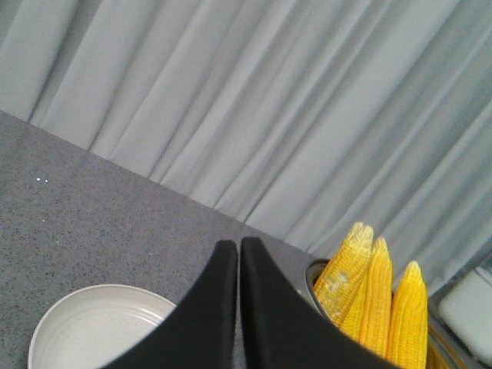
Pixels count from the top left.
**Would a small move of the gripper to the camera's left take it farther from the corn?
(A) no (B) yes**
(B) yes

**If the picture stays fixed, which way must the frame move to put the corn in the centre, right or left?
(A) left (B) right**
(B) right

